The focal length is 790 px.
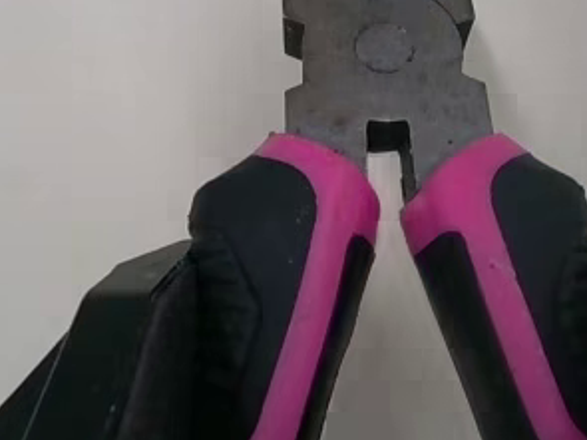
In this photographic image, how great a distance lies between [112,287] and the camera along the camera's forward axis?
0.073 metres

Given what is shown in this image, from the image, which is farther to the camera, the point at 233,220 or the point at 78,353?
the point at 233,220

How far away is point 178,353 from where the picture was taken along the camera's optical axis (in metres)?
0.074

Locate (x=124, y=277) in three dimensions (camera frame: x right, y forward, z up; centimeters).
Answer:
(-1.6, 7.6, -0.6)

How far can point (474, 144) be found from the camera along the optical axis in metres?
0.090

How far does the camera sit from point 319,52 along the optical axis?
10.6 centimetres

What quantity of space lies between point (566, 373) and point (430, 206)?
23 mm

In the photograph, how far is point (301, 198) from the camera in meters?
0.089

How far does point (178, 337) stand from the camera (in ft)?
0.243

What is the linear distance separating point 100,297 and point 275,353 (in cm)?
1.9

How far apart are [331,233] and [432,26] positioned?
0.124 ft

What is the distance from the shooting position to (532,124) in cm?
14.9

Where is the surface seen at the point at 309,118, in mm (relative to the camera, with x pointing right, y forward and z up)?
(2, 101, 13)

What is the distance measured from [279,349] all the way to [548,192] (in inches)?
1.33

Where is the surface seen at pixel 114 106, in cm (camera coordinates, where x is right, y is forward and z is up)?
(-3.9, 17.0, 2.5)

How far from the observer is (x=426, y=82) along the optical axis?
10.3 centimetres

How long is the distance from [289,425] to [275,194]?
26 mm

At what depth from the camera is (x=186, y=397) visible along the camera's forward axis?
7.5 cm

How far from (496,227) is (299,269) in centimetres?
2.2
